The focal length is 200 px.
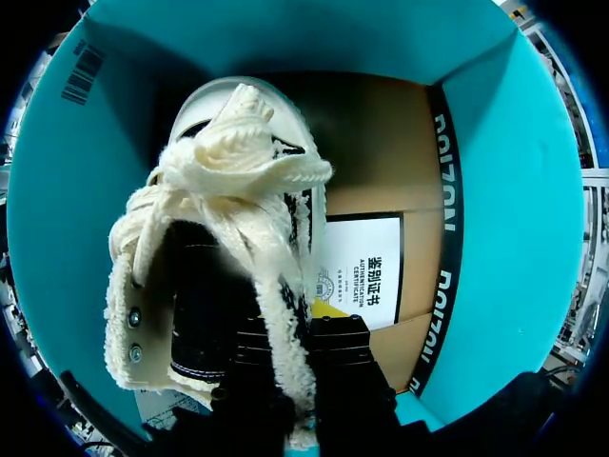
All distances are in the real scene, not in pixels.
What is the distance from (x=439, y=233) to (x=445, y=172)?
2.40 inches

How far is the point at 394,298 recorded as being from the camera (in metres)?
0.175

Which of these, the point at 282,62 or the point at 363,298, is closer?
the point at 282,62

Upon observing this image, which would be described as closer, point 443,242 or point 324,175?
point 324,175

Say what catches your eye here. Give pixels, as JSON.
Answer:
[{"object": "shoe", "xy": [227, 190]}]

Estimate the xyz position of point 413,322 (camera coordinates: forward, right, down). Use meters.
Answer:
(0.176, 0.115, 0.103)

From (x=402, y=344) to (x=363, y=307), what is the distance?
0.077 metres

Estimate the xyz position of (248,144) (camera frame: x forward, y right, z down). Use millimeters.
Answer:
(68, -21, -30)

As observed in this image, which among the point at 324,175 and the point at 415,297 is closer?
the point at 324,175

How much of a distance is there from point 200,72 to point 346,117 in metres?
0.138

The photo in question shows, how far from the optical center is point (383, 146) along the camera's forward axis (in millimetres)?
161

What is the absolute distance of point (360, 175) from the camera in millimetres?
163

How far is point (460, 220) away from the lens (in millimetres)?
142

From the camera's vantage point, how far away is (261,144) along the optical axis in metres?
0.070

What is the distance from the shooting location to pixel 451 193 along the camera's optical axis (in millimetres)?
151

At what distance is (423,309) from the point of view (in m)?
0.178

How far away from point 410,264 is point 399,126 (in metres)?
0.132

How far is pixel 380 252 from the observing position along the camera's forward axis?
170 mm
